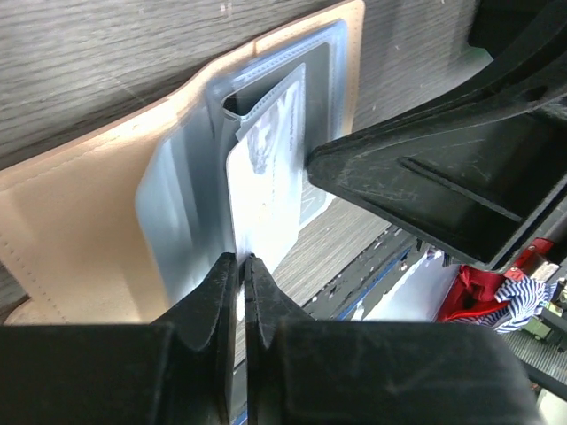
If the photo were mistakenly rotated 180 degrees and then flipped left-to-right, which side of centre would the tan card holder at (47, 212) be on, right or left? left
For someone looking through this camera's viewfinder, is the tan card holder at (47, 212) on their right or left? left
